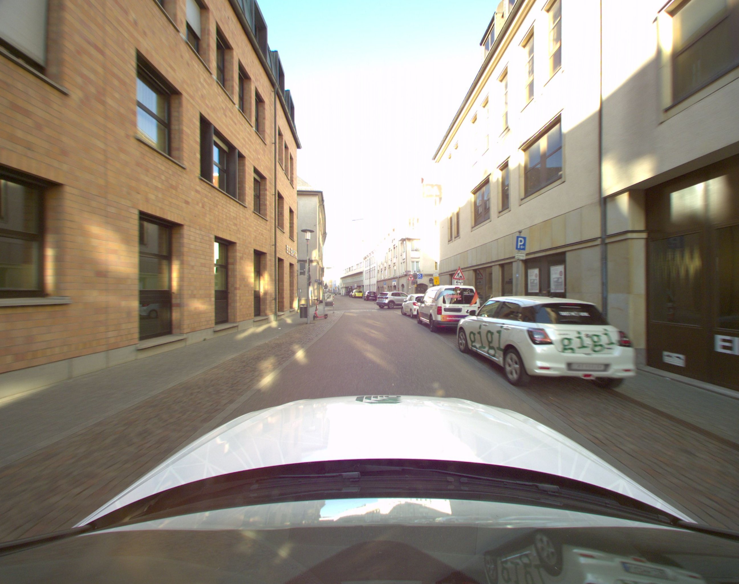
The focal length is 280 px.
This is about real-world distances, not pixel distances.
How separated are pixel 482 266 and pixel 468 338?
8743mm

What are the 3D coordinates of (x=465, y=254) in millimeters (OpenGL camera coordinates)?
(5492, 2150, -16759)

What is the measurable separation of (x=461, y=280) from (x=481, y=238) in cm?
289

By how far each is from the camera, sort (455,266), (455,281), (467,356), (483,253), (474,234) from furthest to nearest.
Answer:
(455,266) > (455,281) > (474,234) > (483,253) > (467,356)

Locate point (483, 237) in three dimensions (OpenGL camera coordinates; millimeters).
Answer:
(5608, 2663, -14231)

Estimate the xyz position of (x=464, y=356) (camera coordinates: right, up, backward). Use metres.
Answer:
(2.16, -1.55, -6.61)

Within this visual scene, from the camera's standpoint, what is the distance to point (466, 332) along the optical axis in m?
6.76

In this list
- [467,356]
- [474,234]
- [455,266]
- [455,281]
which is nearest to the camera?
[467,356]

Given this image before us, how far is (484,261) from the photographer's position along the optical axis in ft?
46.5

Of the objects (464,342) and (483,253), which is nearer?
(464,342)

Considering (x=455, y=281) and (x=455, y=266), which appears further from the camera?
(x=455, y=266)

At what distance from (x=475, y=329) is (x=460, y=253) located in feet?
39.5

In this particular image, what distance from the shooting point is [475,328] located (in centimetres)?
634

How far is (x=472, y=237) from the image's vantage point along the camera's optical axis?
15646 millimetres

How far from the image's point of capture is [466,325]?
6795 mm

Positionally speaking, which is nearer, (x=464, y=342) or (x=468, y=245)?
(x=464, y=342)

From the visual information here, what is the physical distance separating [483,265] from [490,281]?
258 cm

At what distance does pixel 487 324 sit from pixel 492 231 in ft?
29.5

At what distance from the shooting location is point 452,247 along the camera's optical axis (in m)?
19.0

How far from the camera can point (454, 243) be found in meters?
18.6

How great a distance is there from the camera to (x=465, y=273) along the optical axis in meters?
16.8

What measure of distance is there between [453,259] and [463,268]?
7.54 ft

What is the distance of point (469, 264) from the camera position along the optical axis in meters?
16.2
